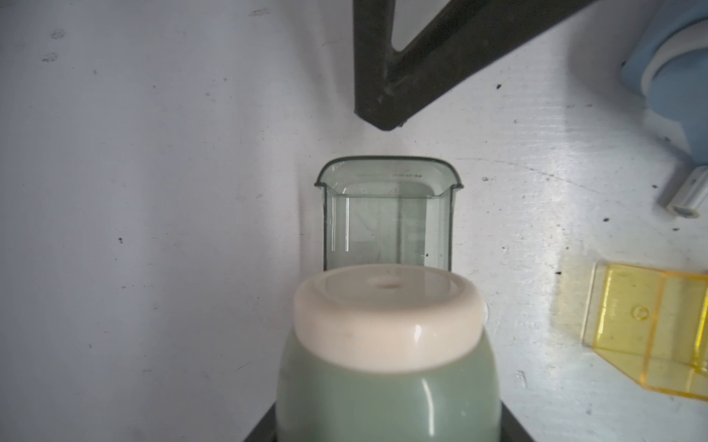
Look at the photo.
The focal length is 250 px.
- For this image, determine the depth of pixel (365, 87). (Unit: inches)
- The depth is 3.2 in.
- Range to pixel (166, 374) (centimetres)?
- Pixel (166, 374) sits about 14.9 cm away.
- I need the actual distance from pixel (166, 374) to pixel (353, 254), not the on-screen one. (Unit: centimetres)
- Roughly 13.5 cm.
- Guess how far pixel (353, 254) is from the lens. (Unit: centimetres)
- Pixel (353, 254) sits about 13.1 cm away.
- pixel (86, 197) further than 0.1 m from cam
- yes
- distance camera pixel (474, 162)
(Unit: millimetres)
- Roughly 124 mm from the viewpoint.
